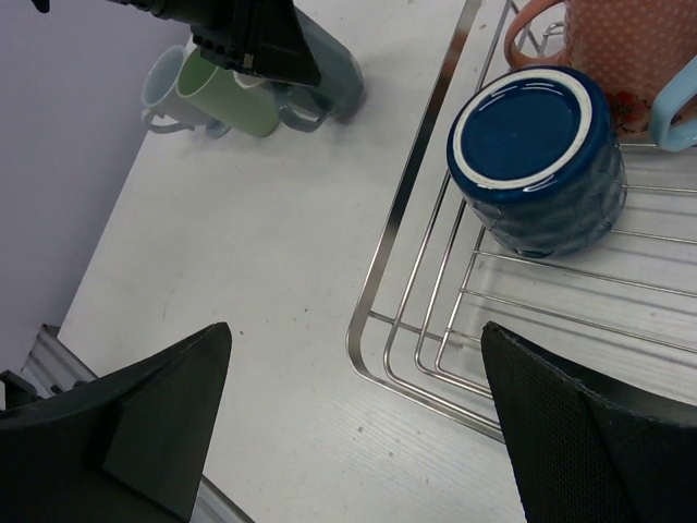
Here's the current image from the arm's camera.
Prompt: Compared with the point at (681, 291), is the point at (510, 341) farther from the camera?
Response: nope

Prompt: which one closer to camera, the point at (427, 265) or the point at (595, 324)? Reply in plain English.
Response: Looking at the point at (427, 265) and the point at (595, 324), what sits nearer the lens is the point at (595, 324).

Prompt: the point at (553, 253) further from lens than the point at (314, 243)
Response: nope

